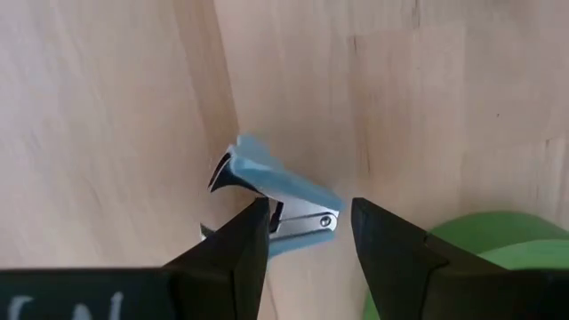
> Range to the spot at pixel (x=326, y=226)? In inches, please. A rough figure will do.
5 in
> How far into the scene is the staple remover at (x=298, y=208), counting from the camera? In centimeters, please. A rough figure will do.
12 cm
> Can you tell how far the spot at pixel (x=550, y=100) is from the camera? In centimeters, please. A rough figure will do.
12 cm
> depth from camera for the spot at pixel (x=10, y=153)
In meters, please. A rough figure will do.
0.11 m
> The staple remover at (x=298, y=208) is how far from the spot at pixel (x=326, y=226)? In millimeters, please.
16 mm
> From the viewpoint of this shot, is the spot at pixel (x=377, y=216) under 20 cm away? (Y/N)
Y
